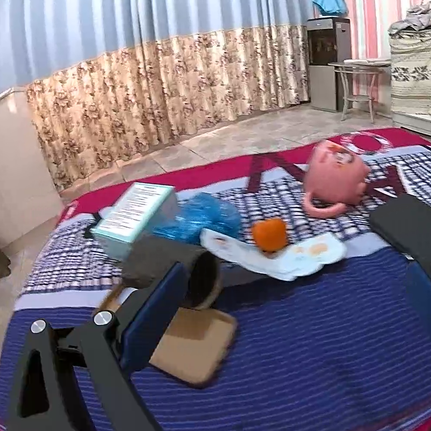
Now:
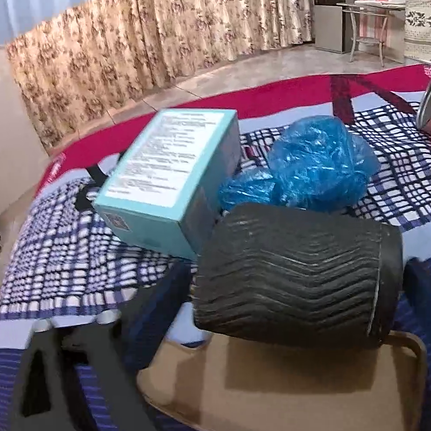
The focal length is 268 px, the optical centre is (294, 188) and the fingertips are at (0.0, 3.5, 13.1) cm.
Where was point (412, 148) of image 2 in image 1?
[286, 208]
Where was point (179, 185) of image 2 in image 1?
[133, 227]
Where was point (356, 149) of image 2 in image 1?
[222, 212]
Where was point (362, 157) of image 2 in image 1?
[229, 216]
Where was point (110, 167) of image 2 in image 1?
[105, 214]
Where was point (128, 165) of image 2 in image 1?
[111, 214]
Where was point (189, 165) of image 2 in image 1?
[140, 217]
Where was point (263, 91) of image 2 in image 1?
[208, 168]
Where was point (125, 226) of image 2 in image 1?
[107, 245]
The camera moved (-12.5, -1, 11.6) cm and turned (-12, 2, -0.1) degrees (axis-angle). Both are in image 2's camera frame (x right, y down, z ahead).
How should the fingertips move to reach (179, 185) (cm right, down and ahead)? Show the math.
In image 1: (133, 227)
Lens distortion: too large to triangulate
Depth by eye ≈ 14.2 cm
Right of the camera ≈ -6.5 cm
Down from the camera ≈ -0.1 cm
From the fingertips = (right, down, depth) - fingertips = (-6.5, -0.1, 14.2) - (0.0, 3.5, 13.1) = (-6.5, -3.6, 1.1) cm
Between the fingers? no
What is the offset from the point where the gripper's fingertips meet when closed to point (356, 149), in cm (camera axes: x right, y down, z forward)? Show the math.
In image 1: (222, 212)
Lens distortion: small
Corrected for the turn = (222, 212) rotated by (12, -2, 0.1) degrees = (212, 155)
Parallax in x = 212 - 356 = -144 px
Pixels from centre = 212 - 294 = -82 px
Depth = (focal length * move right - pixels from centre * move ahead) / parallax = (268 * (-12.5) - (-82) * 11.6) / (-144) = (-3350 - (-951.2)) / (-144) = -2398.8 / (-144) = 16.7 cm
Right of the camera ≈ 4.0 cm
Down from the camera ≈ -2.5 cm
From the fingertips = (right, down, depth) - fingertips = (4.0, -2.5, 16.7) - (0.0, 3.5, 13.1) = (4.0, -6.0, 3.6) cm
Between the fingers? no
